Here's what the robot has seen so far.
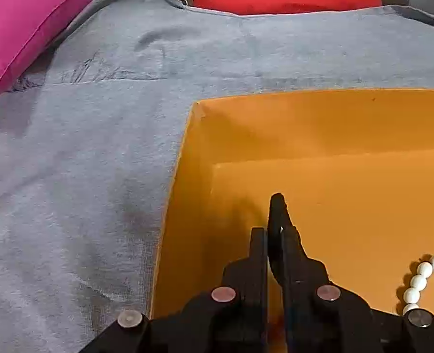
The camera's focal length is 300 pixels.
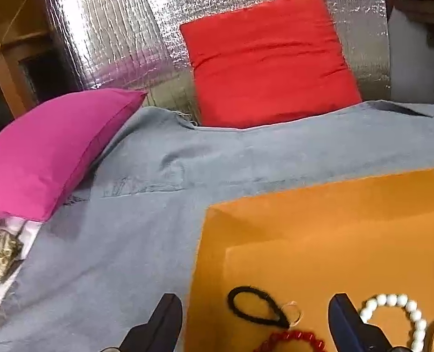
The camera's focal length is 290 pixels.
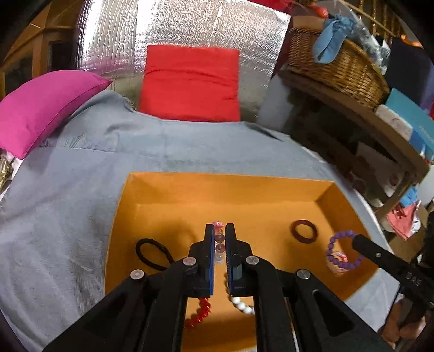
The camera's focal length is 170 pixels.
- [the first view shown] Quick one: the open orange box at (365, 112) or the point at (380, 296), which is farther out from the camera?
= open orange box at (365, 112)
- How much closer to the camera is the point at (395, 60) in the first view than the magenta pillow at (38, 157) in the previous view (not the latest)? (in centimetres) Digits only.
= 8.9
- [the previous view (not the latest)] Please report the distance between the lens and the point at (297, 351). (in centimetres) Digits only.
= 18.2
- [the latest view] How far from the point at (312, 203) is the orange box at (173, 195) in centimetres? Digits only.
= 27.5
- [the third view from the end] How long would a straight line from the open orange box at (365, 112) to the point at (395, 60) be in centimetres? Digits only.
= 19.2
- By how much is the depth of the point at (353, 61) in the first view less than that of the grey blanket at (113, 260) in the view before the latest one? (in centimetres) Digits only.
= 5.1
